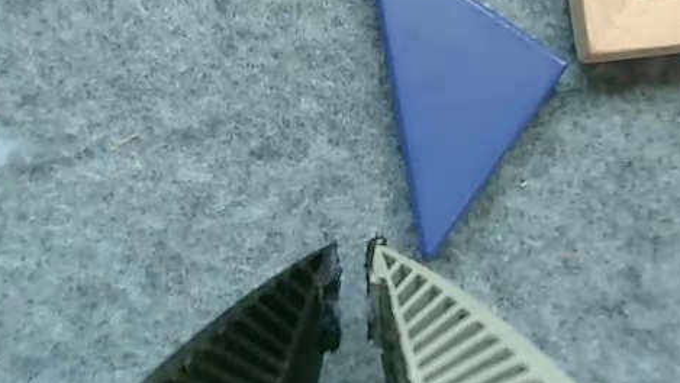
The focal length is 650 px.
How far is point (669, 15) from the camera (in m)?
0.125
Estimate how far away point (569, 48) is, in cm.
13.5
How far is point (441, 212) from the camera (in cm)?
12.5
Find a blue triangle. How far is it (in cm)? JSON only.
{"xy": [470, 77], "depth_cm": 12.6}
